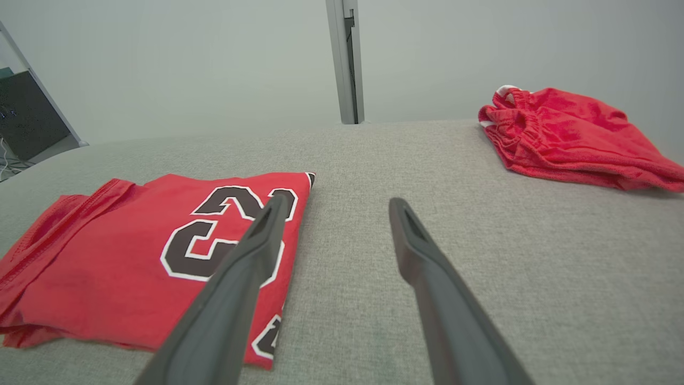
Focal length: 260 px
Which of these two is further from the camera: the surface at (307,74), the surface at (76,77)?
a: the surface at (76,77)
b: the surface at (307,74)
a

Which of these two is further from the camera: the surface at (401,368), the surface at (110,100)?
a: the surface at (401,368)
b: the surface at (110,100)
b

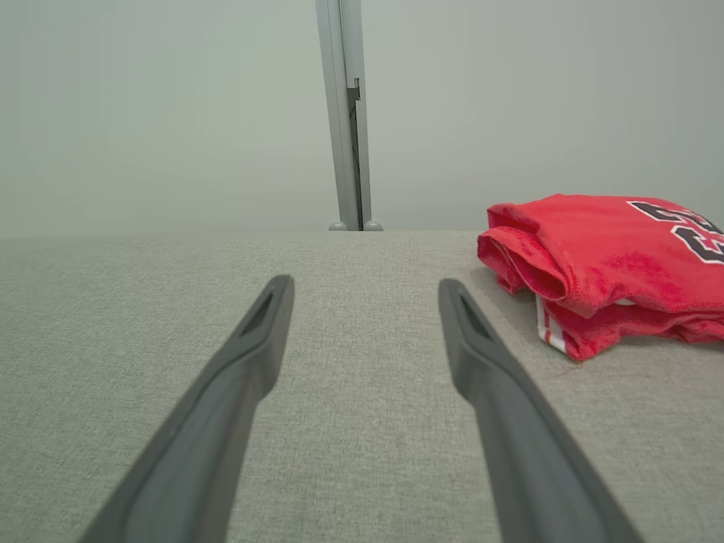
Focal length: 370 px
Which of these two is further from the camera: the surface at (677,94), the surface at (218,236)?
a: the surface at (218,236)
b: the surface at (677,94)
b

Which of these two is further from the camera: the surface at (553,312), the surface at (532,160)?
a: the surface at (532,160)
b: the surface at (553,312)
a

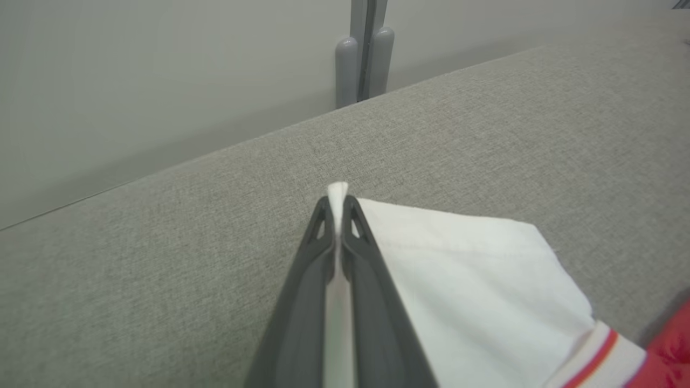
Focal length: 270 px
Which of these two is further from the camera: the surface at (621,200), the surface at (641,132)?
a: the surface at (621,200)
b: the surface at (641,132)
b

